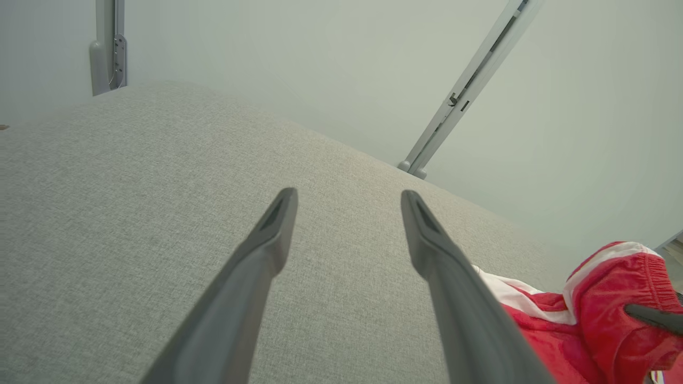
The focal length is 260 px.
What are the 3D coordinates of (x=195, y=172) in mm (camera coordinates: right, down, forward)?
(-162, -12, 284)

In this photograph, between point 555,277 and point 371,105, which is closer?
point 555,277

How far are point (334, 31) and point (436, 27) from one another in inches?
10.92

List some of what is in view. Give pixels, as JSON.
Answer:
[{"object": "shorts", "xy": [597, 314]}]

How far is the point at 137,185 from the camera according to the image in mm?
244

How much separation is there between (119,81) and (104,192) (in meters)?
0.849

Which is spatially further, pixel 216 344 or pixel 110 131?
pixel 110 131

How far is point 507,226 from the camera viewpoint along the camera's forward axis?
1.730 ft

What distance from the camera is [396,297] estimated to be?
0.868ft

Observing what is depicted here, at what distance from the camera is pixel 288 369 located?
0.187m

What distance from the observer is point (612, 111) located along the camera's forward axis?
74.3 cm

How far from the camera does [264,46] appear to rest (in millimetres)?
755

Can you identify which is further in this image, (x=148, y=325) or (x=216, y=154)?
(x=216, y=154)

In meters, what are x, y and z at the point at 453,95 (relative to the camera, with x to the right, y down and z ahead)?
(0.339, -0.264, 0.783)

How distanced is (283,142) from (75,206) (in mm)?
251

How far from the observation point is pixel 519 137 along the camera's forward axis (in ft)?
2.697

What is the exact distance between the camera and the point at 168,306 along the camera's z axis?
18.4 cm

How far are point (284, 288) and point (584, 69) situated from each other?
3.164 feet
